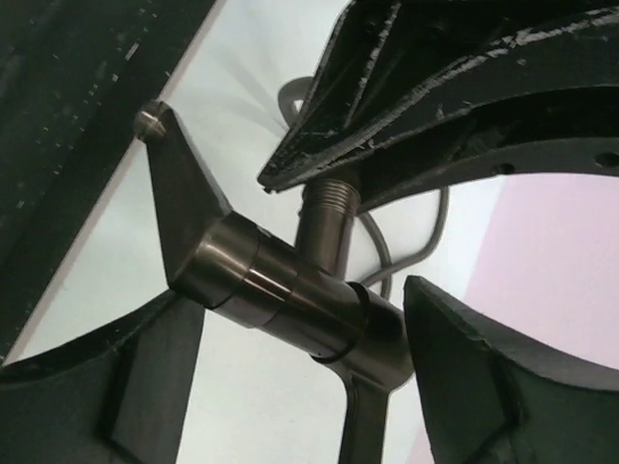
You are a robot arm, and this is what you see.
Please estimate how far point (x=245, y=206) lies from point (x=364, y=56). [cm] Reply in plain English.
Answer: Estimated: 27.3 cm.
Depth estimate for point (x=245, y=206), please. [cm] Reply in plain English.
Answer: 42.0 cm or so.
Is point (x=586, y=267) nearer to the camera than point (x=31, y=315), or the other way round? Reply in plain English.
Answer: Point (x=31, y=315).
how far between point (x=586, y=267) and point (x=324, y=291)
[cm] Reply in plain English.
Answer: Roughly 79.0 cm.
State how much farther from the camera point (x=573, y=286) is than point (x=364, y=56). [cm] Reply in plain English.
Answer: I'd say 59.5 cm.
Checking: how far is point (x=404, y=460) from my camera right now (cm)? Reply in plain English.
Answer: 76.8 cm.
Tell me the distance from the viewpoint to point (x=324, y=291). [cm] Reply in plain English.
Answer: Maybe 12.6 cm.
